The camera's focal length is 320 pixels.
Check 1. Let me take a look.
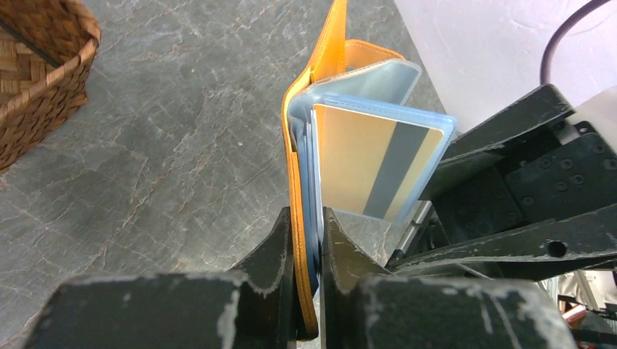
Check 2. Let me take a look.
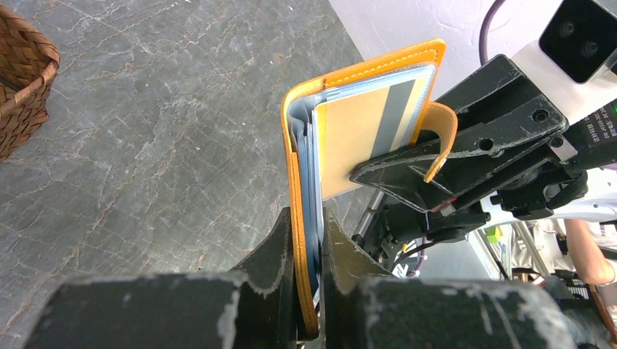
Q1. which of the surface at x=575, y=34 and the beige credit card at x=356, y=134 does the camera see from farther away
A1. The surface at x=575, y=34.

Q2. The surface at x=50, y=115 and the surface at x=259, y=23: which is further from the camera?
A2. The surface at x=259, y=23.

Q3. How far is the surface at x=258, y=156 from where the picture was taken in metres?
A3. 0.374 metres.

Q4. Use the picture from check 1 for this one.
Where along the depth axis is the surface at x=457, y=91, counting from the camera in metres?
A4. 0.636 metres.

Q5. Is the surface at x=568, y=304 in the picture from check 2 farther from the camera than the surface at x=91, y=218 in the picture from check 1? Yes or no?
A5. Yes.

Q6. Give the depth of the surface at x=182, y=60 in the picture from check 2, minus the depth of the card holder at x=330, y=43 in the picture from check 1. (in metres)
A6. 0.195 metres.

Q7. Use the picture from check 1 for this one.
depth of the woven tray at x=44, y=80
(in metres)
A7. 0.138 metres.

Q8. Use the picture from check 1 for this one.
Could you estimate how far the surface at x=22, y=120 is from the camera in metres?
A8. 0.145 metres.

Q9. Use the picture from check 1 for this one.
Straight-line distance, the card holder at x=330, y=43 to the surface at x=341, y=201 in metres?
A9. 0.076 metres.

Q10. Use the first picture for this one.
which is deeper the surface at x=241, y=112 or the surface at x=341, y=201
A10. The surface at x=241, y=112.

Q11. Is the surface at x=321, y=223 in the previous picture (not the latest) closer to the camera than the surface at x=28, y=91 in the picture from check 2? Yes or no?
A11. Yes.

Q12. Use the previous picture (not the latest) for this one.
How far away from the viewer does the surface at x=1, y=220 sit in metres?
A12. 0.175 metres.

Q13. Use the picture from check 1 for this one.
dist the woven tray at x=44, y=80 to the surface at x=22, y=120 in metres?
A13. 0.024 metres.

